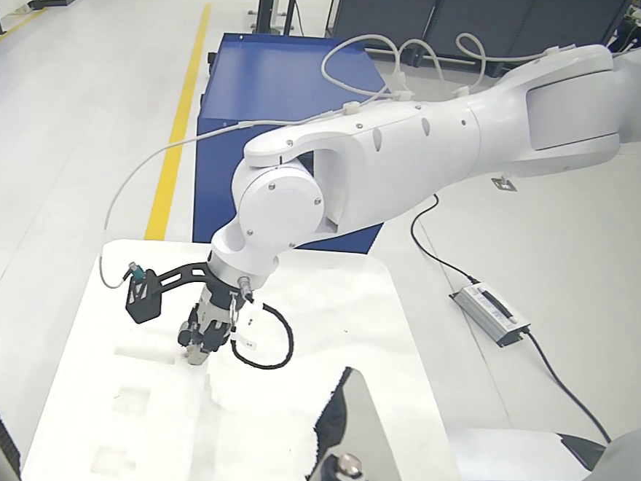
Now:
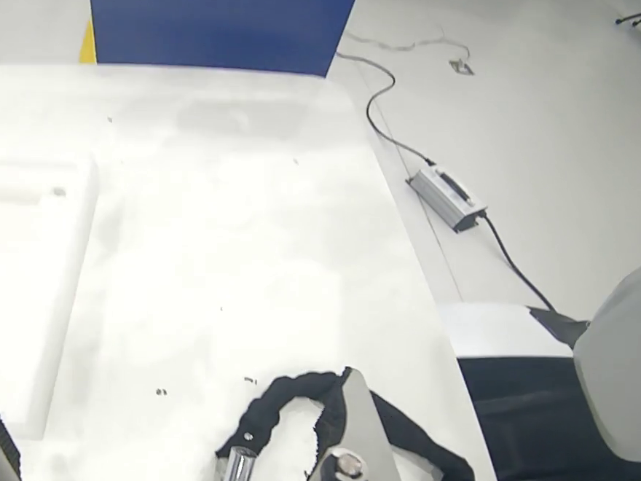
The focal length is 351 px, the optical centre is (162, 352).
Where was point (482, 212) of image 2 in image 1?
[525, 328]
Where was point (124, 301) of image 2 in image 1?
[223, 438]
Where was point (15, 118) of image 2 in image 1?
hidden
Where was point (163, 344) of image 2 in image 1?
[250, 474]
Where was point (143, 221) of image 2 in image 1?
[234, 377]
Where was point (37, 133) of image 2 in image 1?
hidden
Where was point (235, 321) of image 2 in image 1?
[301, 460]
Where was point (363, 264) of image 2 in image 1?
[397, 420]
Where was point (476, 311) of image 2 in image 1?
[509, 438]
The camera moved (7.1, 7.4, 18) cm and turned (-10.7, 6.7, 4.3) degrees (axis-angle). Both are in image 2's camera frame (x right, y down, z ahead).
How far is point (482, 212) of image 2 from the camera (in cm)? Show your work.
In image 1: (525, 328)
Lens distortion: too large to triangulate
Depth ≈ 122.0 cm
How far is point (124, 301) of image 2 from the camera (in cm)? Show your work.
In image 1: (223, 438)
Lens distortion: small
Corrected for the turn = (223, 438) rotated by (10.7, -6.7, -4.3) degrees = (184, 367)
Parallax in y = 367 - 301 = 66 px
Pixels from centre = 367 - 352 = 15 px
Depth = (focal length × move down - pixels from centre × move ahead) / parallax = (351 × 7.4 - 15 × 18) / 66 = (2597.4 - 270) / 66 = 2327.4 / 66 = 35.3 cm
